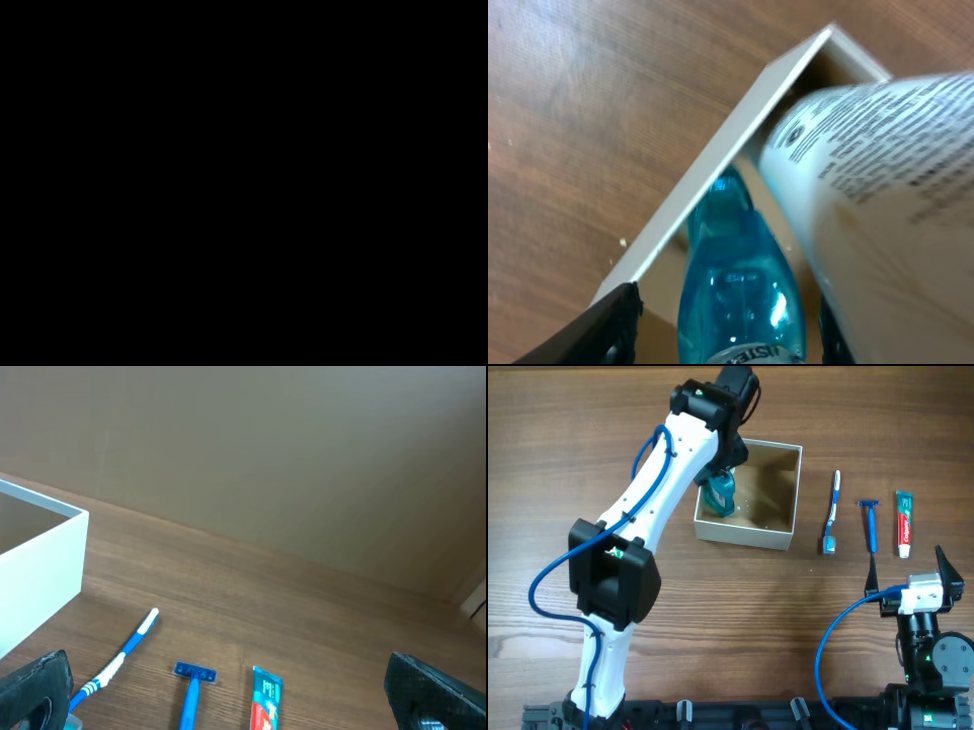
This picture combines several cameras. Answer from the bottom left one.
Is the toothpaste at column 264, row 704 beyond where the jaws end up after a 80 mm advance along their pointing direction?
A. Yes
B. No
A
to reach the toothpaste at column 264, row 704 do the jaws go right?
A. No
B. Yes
B
